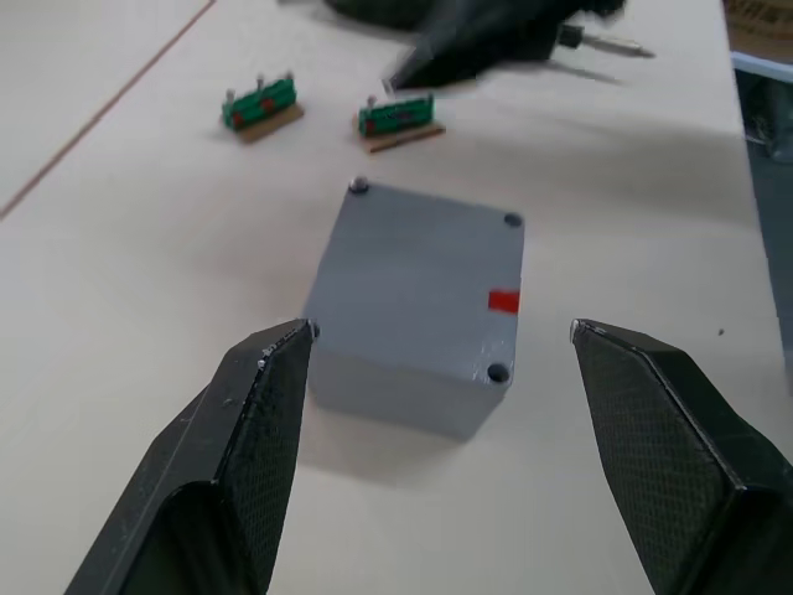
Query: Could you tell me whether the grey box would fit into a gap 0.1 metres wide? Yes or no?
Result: yes
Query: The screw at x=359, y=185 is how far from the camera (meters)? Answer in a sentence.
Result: It's about 0.192 metres away.
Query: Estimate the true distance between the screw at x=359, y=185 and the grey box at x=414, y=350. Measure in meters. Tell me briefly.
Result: Roughly 0.073 metres in a straight line.
